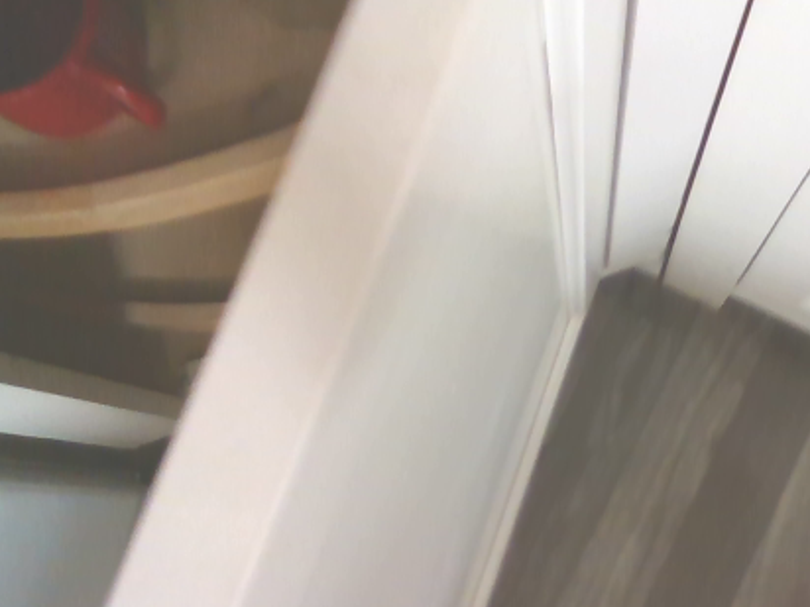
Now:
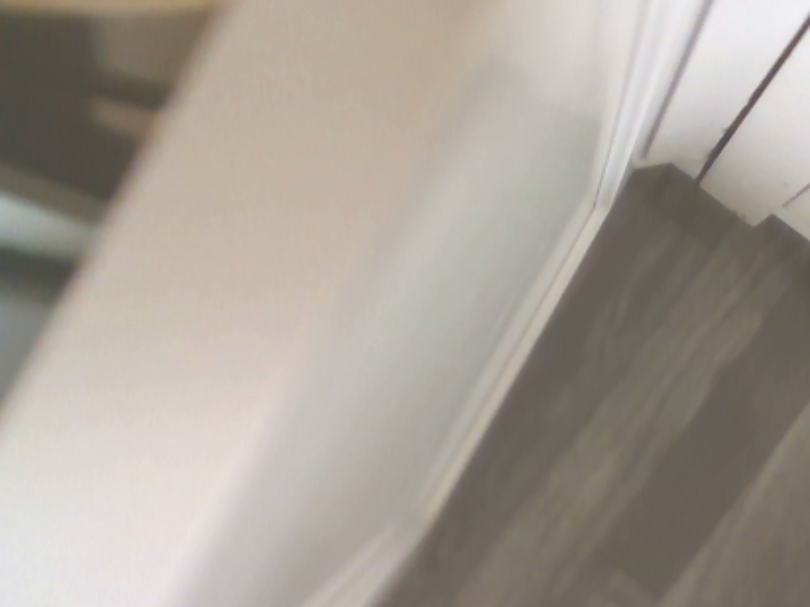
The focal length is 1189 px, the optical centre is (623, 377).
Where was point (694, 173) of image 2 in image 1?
[656, 272]
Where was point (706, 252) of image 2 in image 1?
[682, 338]
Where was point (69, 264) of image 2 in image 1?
[126, 458]
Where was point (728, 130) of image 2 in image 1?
[673, 228]
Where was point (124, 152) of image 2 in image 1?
[160, 351]
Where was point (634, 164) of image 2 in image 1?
[597, 273]
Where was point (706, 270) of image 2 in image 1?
[686, 353]
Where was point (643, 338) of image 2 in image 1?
[642, 425]
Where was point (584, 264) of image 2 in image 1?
[577, 369]
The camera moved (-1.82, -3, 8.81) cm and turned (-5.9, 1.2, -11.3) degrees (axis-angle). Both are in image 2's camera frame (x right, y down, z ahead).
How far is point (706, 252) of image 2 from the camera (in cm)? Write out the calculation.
Match in image 1: (682, 338)
Lens distortion: small
With the camera's turn undone = (682, 338) rotated by (5.9, -1.2, 11.3) degrees = (676, 225)
Parallax in x = 676 - 706 = -30 px
Pixels from centre = 676 - 623 = 53 px
Depth = (focal length * move right - pixels from centre * move ahead) / parallax = (1189 * (-1.82) - 53 * 8.81) / (-30) = (-2163.98 - 466.93) / (-30) = -2630.91 / (-30) = 87.7 cm
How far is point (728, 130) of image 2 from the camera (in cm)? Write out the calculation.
Match in image 1: (673, 228)
Lens distortion: small
With the camera's turn undone = (673, 228) rotated by (5.9, -1.2, 11.3) degrees = (690, 113)
Parallax in x = 690 - 728 = -38 px
Pixels from centre = 690 - 623 = 67 px
Depth = (focal length * move right - pixels from centre * move ahead) / parallax = (1189 * (-1.82) - 67 * 8.81) / (-38) = (-2163.98 - 590.27) / (-38) = -2754.25 / (-38) = 72.5 cm
